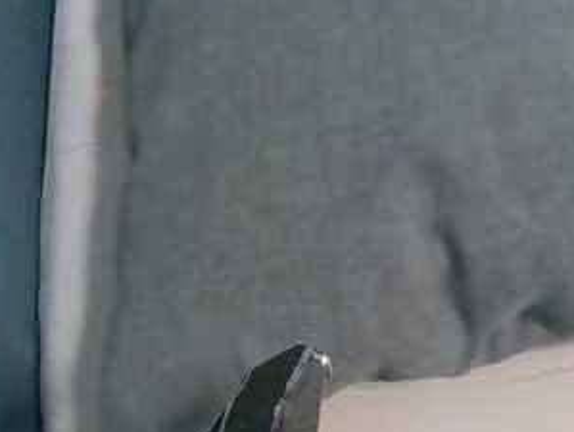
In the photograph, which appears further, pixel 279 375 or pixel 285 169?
pixel 285 169

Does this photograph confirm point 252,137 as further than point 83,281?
No

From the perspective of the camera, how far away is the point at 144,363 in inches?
11.34

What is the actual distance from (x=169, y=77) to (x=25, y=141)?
14.1 centimetres

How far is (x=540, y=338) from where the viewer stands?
0.282 m

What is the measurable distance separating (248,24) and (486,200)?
115mm

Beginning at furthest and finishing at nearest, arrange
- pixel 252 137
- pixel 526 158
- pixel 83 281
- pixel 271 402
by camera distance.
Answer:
pixel 83 281 → pixel 252 137 → pixel 526 158 → pixel 271 402

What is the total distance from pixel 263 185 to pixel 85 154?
0.176 meters

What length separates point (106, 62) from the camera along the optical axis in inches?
17.33

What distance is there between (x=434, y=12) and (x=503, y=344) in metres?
0.123

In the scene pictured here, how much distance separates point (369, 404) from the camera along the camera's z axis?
332 millimetres

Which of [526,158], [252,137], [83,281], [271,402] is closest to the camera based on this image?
[271,402]

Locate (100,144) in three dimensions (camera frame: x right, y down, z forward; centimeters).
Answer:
(-9.2, -3.5, 42.2)

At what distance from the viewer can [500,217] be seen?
0.809ft

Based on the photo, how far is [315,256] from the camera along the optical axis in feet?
0.870

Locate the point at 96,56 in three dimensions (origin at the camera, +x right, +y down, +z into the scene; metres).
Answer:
(-0.098, -0.083, 0.445)

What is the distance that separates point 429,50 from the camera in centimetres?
26.8

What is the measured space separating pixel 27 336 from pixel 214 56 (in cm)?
17.6

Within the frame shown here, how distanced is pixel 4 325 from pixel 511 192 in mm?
245

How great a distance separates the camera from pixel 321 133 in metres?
0.272

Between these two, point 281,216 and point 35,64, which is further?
point 35,64

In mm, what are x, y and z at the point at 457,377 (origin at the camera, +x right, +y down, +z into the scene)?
(74, 70, 328)

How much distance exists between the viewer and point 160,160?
298 mm
